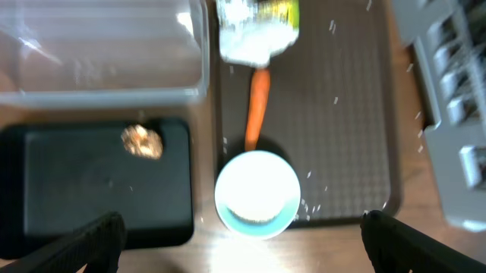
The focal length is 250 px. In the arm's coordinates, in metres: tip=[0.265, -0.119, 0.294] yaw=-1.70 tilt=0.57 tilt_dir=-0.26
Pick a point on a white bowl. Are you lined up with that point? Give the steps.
White bowl: pixel (259, 167)
Where the gripper would land: (228, 180)
Offset right in the picture ≈ 0.046 m
Offset up in the picture ≈ 0.019 m
Picture right, in the arm's axes = (cos(yaw), sin(yaw)) = (cos(-1.70), sin(-1.70)) = (-0.129, -0.992)
Picture up, in the arm's axes = (-sin(yaw), cos(yaw)) = (0.992, -0.129)
Move = offset right × picture right + offset up × picture up = 0.046 × (-0.129, -0.992) + 0.019 × (0.992, -0.129) = (0.013, -0.048) m
Target = tip + move = (0.265, -0.119) + (0.013, -0.048) = (0.278, -0.167) m
Distance to move = √(0.013² + (-0.048)²) = 0.050 m
Lined up (within 0.02 m)? 0.050 ≥ 0.02, so no
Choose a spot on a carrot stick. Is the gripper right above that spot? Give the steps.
Carrot stick: pixel (260, 80)
Where the gripper would land: (228, 180)
Offset right in the picture ≈ 0.048 m
Offset up in the picture ≈ 0.152 m
Picture right, in the arm's axes = (cos(yaw), sin(yaw)) = (cos(-1.70), sin(-1.70)) = (-0.129, -0.992)
Picture up, in the arm's axes = (-sin(yaw), cos(yaw)) = (0.992, -0.129)
Move = offset right × picture right + offset up × picture up = 0.048 × (-0.129, -0.992) + 0.152 × (0.992, -0.129) = (0.145, -0.067) m
Target = tip + move = (0.265, -0.119) + (0.145, -0.067) = (0.410, -0.186) m
Distance to move = √(0.145² + (-0.067)²) = 0.160 m
Lined up (within 0.02 m)? 0.160 ≥ 0.02, so no
